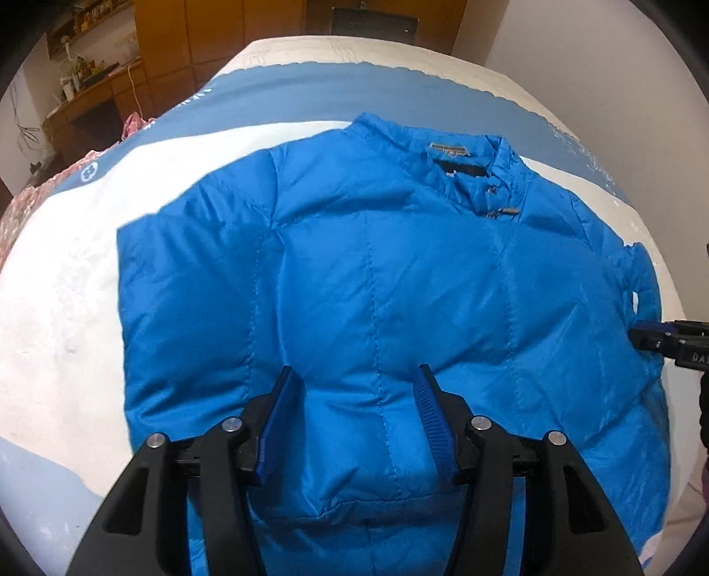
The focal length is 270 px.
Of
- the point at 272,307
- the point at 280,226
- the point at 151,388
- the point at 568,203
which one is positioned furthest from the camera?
the point at 568,203

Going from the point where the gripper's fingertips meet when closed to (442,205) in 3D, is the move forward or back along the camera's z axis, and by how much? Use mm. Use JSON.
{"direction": "forward", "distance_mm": 54}

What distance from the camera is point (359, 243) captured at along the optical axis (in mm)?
138

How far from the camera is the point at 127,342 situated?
0.314ft

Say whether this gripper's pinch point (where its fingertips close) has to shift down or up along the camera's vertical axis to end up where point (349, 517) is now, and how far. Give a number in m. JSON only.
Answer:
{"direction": "down", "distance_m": 0.052}

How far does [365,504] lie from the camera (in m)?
0.086

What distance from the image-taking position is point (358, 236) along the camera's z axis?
14.0 cm

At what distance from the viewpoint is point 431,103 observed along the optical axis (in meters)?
0.312

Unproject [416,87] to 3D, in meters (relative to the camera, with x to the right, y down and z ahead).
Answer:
(0.102, -0.357, 0.342)

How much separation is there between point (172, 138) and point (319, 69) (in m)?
0.291

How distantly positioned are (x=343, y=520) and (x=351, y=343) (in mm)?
78

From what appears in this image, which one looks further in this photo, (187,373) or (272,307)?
(272,307)

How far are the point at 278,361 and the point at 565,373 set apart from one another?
15.1cm

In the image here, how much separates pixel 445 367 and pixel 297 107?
315 mm

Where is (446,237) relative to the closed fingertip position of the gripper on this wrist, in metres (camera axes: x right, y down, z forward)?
(0.050, -0.069, 0.009)

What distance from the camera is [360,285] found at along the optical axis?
127 millimetres

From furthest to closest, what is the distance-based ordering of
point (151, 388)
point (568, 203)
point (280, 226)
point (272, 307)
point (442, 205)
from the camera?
1. point (568, 203)
2. point (442, 205)
3. point (280, 226)
4. point (272, 307)
5. point (151, 388)

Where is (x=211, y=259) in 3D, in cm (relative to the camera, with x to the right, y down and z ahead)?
(-7.5, -2.2, 12.6)

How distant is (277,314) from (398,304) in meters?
0.059

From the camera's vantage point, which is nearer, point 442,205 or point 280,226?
point 280,226

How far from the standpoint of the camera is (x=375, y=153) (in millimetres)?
190

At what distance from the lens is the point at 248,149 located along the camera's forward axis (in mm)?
212

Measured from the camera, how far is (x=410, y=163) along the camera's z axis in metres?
0.190

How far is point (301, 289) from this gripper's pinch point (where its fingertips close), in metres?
0.049

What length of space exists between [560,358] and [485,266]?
68 mm

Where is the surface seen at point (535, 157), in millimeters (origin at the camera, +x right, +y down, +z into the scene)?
(270, -215, 299)

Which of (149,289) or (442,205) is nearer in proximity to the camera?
(149,289)
